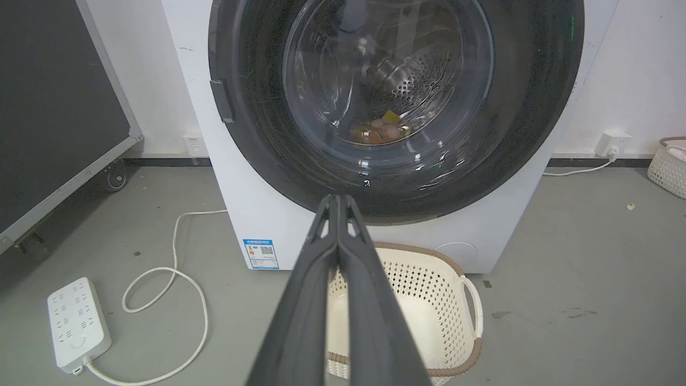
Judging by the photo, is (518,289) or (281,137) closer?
(281,137)

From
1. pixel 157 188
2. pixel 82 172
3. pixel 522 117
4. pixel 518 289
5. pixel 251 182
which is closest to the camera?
pixel 522 117

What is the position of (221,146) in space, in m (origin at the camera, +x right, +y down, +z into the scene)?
(-0.211, -0.073, 0.461)

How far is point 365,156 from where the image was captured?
19.51 inches

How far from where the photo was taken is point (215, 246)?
30.76 inches

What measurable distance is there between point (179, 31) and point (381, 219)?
0.432 meters

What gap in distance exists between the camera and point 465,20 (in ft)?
1.153

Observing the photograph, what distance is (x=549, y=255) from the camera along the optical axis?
0.719 meters

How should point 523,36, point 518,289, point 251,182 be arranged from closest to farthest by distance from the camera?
point 523,36 < point 251,182 < point 518,289

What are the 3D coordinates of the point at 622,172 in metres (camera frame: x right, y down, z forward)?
(1.164, -0.063, 1.022)

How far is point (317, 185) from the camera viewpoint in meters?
0.466

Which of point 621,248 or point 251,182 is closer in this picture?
point 251,182

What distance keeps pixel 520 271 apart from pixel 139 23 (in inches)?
54.74

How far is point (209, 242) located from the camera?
2.614ft

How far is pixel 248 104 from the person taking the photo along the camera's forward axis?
0.395 m

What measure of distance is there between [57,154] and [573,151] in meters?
1.809

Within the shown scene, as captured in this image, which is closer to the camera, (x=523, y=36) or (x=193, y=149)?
(x=523, y=36)

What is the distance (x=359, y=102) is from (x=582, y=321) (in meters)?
0.702

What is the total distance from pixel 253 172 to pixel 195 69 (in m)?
0.192

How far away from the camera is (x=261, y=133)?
41.9 centimetres

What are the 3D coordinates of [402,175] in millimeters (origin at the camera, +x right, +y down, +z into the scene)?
(108, -21, 463)

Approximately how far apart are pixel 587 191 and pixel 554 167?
15.2cm

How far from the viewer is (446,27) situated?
1.188ft
